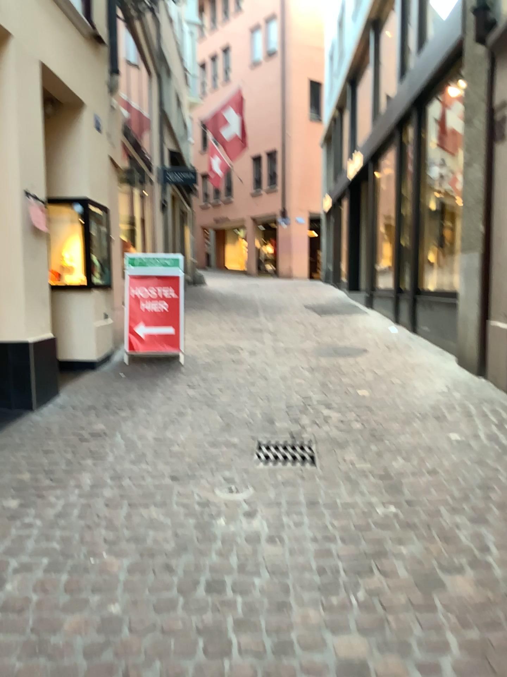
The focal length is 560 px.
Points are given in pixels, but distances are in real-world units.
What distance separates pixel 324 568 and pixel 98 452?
66.7 inches

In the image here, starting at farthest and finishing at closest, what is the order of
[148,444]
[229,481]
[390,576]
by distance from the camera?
[148,444]
[229,481]
[390,576]

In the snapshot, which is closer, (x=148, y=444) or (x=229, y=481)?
(x=229, y=481)

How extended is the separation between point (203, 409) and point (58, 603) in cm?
231

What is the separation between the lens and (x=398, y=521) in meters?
2.47

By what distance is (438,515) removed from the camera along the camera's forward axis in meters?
2.49

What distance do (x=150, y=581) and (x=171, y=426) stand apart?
180 centimetres

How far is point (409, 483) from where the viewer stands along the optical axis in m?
2.84

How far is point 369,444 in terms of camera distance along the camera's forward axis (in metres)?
3.43

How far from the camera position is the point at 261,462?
10.5 ft

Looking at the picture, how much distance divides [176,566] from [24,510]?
2.95 feet

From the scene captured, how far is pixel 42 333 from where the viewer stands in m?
4.52

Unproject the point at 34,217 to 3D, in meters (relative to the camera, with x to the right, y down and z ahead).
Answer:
(-1.71, -0.89, 4.38)

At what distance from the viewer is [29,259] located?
14.2 feet

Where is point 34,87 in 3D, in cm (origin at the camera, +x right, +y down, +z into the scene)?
(-170, -190, 436)

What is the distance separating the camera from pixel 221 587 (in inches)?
79.9

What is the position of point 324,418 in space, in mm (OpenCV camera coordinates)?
(517, 619, 4004)

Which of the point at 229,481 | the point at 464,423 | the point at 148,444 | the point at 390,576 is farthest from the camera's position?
the point at 464,423

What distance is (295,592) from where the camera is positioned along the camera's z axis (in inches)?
78.8

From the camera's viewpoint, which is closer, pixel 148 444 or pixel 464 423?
pixel 148 444

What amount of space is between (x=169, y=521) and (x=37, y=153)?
3209 mm

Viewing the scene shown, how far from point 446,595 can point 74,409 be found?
297cm

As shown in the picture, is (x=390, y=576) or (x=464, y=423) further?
(x=464, y=423)
